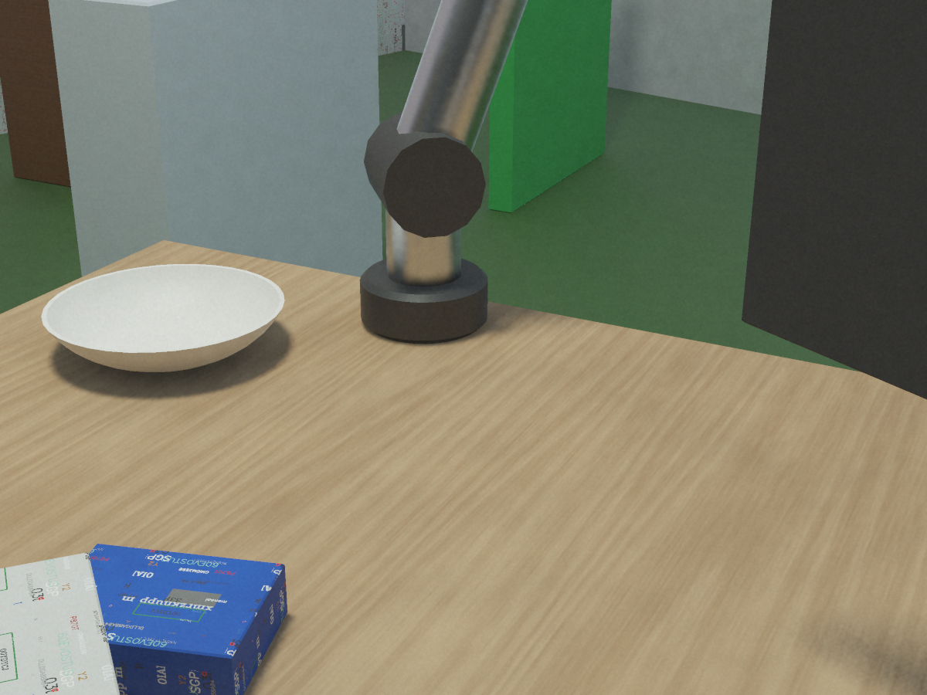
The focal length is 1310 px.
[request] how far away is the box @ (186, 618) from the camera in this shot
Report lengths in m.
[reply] 0.543 metres.
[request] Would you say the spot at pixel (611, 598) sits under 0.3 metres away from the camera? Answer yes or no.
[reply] No.
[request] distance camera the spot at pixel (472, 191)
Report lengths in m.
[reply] 0.839 metres.
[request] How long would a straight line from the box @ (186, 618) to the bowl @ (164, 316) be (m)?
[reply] 0.391 metres.
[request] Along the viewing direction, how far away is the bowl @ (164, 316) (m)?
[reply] 0.899 metres.
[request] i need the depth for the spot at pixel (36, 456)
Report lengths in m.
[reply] 0.726 metres.
